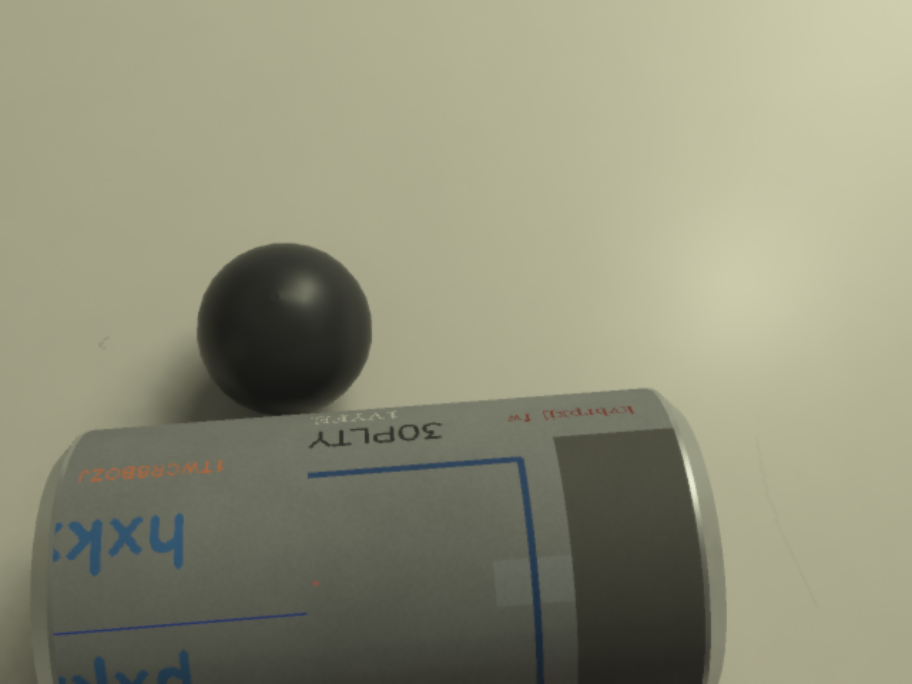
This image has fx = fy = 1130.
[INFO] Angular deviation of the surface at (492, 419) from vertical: 43 degrees
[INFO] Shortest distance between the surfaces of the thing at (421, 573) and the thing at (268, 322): 0.3 inches
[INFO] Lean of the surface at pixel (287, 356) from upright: 53 degrees
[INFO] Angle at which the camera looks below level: 70 degrees
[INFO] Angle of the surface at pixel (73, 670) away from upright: 59 degrees
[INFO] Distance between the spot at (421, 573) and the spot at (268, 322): 2.8 inches
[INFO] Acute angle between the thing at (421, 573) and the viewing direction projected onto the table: 80 degrees
